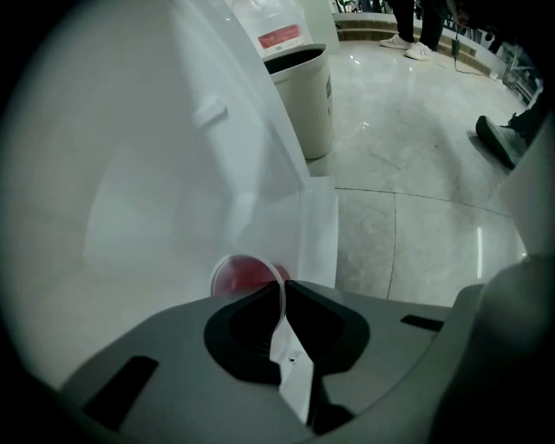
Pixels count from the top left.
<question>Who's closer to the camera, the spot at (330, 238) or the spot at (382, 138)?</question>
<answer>spot at (330, 238)</answer>
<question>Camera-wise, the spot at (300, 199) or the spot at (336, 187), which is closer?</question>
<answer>spot at (300, 199)</answer>
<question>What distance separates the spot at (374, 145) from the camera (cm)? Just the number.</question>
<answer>24.0</answer>
